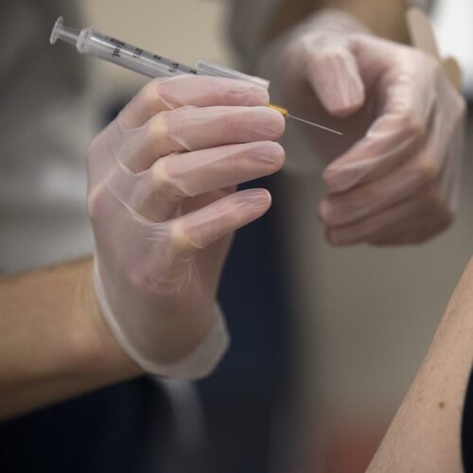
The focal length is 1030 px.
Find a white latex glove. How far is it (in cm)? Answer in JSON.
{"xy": [176, 212], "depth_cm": 48.9}
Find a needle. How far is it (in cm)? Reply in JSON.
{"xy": [303, 120], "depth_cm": 51.0}
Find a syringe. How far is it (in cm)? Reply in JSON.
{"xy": [151, 61], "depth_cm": 50.6}
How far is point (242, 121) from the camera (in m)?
0.46
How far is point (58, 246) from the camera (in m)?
0.72
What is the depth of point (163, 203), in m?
0.47
